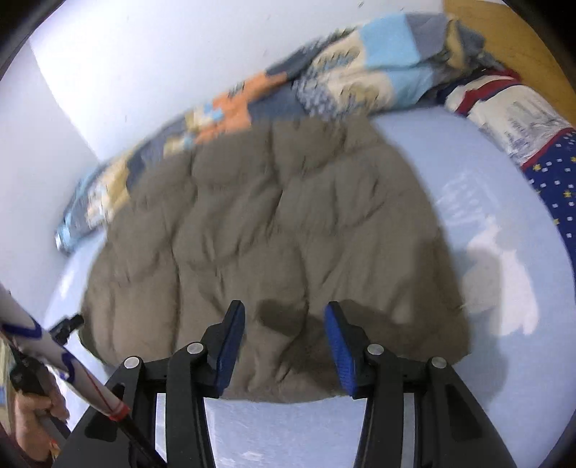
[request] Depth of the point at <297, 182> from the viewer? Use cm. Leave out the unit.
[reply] 18.5
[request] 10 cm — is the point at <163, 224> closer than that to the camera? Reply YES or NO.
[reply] NO
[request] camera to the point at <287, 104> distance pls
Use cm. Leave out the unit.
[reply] 37.3
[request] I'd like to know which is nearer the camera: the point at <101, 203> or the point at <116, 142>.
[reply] point at <101, 203>
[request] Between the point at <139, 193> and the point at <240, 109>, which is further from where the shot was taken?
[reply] point at <240, 109>
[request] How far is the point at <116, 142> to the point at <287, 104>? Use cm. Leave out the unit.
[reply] 100.8
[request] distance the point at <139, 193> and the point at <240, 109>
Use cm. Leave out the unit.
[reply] 33.0
